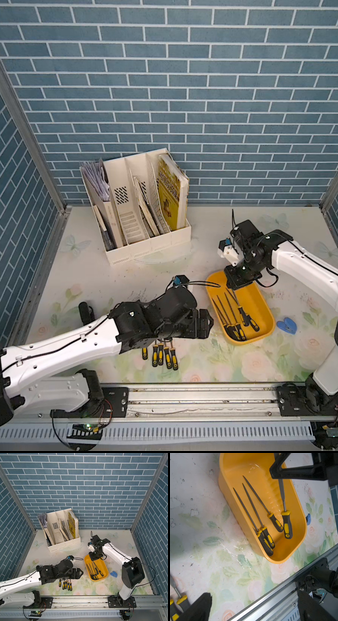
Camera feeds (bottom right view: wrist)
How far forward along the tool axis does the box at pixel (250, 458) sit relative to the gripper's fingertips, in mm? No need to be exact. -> Roughly 242 millimeters ahead of the tips.
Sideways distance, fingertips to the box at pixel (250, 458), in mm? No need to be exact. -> Roughly 11 millimeters left.
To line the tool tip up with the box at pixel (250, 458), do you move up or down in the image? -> That's a move up.
